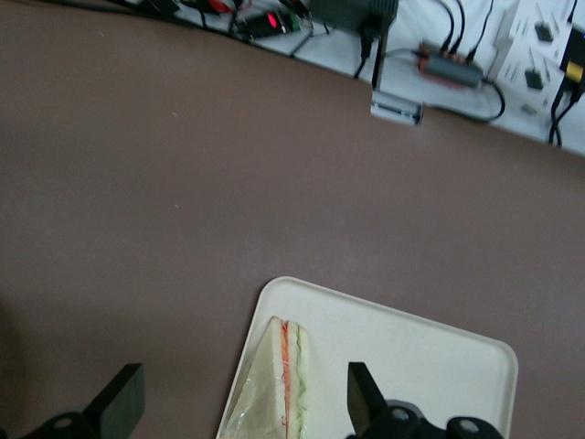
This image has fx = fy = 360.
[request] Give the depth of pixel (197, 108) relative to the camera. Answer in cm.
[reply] 46.2 cm.
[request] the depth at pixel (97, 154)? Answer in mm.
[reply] 426 mm.
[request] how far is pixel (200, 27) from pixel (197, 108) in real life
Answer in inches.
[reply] 4.7 in.
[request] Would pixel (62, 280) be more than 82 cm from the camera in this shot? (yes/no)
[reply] No.
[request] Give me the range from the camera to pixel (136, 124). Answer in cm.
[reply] 44.2 cm.
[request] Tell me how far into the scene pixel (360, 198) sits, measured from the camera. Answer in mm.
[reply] 489 mm.
